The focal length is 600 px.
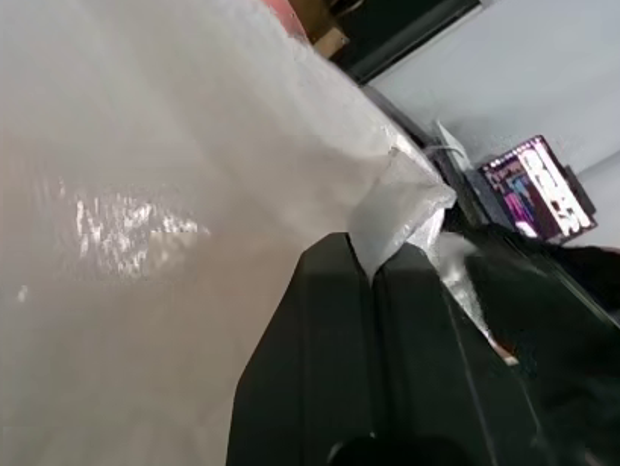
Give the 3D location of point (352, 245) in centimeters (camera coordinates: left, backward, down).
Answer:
(-0.6, -8.6, 0.2)

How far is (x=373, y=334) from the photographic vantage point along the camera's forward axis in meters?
0.070

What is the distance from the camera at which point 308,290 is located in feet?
0.250

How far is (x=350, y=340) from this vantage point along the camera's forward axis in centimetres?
6.7

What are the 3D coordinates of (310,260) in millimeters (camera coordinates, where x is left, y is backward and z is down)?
(0, -83, 4)

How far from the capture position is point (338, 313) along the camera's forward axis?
7.2 cm

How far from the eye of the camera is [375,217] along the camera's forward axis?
0.088 m

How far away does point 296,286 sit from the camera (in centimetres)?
7.8

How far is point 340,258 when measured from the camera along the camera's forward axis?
0.083 m

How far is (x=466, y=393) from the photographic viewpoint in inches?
2.46

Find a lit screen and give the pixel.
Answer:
[532, 185]
